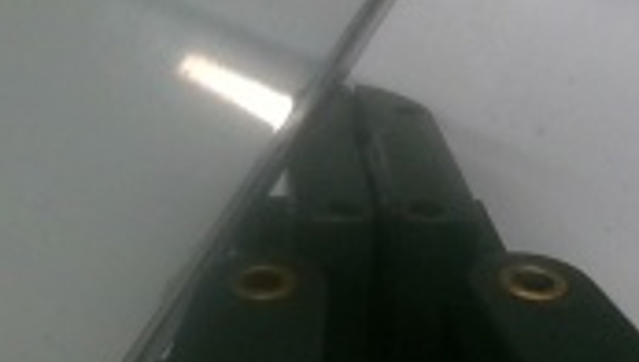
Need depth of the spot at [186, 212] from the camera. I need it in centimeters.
About 11.6 centimeters from the camera.
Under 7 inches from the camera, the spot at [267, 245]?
yes
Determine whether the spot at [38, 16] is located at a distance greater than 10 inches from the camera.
no
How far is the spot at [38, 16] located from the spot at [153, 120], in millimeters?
Estimated: 34 millimeters.
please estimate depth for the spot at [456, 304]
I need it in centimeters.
About 7.5 centimeters.
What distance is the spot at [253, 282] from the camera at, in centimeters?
Approximately 7.5 centimeters.
